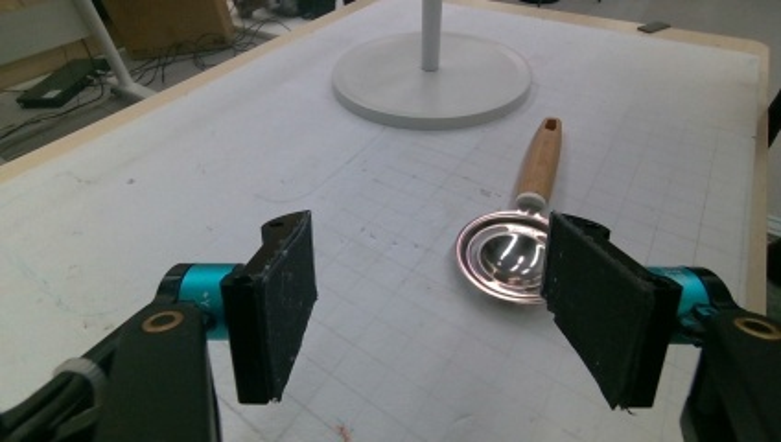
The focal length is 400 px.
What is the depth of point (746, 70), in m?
0.42
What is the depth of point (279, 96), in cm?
41.7
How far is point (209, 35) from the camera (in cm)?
200.9
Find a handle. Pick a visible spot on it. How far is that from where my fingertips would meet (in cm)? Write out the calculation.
Where the fingertips would meet: at (424, 246), depth ≈ 11.4 cm
Handle: at (540, 161), depth ≈ 29.1 cm
Ahead = object depth − fingertip depth = 29.1 − 11.4 = 17.7 cm
Right of the fingertips ≈ 10.0 cm
Down from the fingertips ≈ -5.1 cm
Straight-line distance = √(ahead² + right² + down²) = √(17.7² + 10.0² + (-5.1)²) = 21.0 cm
